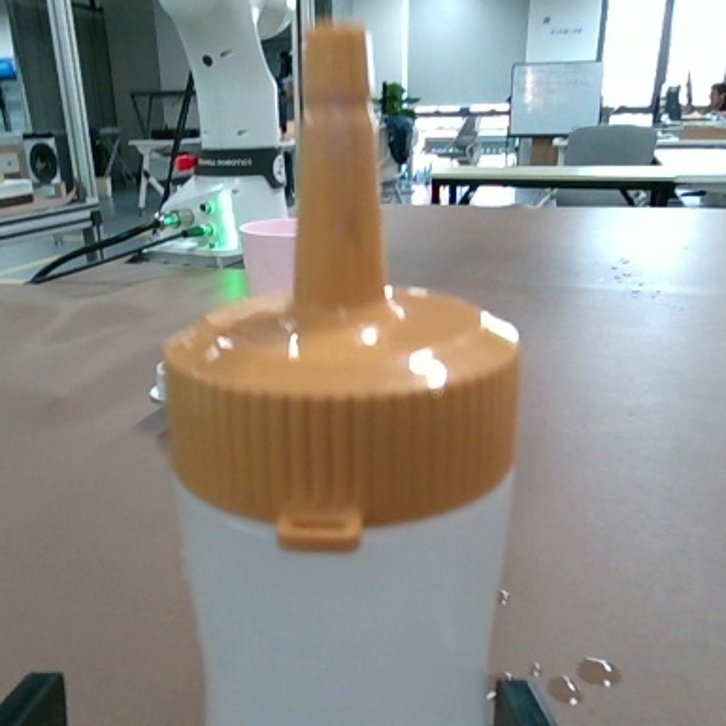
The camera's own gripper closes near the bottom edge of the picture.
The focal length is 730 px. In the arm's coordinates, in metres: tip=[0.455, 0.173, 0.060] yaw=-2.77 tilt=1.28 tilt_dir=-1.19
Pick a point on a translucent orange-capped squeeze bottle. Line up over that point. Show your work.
Translucent orange-capped squeeze bottle: at (344, 406)
Where the gripper would land: below the image
Offset right in the image ≈ 0.015 m
Offset up in the image ≈ -0.045 m, after correcting for the viewing angle (in raw pixels, the point is above the landing spot)
Image right, in the arm's axes = (cos(yaw), sin(yaw)) = (cos(-2.77), sin(-2.77)) = (-0.932, -0.363)
Image up, in the arm's axes = (-sin(yaw), cos(yaw)) = (0.363, -0.932)
Move = offset right × image right + offset up × image up = 0.015 × (-0.932, -0.363) + (-0.045) × (0.363, -0.932) = (-0.030, 0.036) m
New position = tip + move = (0.455, 0.173) + (-0.030, 0.036) = (0.425, 0.209) m
Length of the move = √((-0.030)² + 0.036²) = 0.047 m
Lined up before the move (within 0.02 m)? 0.047 ≥ 0.02, so no
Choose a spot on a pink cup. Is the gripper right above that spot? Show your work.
Pink cup: at (268, 240)
Where the gripper would land: below the image
Offset right in the image ≈ -0.024 m
Offset up in the image ≈ 0.325 m
Image right, in the arm's axes = (cos(yaw), sin(yaw)) = (cos(-2.77), sin(-2.77)) = (-0.932, -0.363)
Image up, in the arm's axes = (-sin(yaw), cos(yaw)) = (0.363, -0.932)
Move = offset right × image right + offset up × image up = -0.024 × (-0.932, -0.363) + 0.325 × (0.363, -0.932) = (0.140, -0.294) m
New position = tip + move = (0.455, 0.173) + (0.140, -0.294) = (0.595, -0.121) m
Length of the move = √(0.140² + (-0.294)²) = 0.326 m
Lined up (within 0.02 m)? 0.326 ≥ 0.02, so no
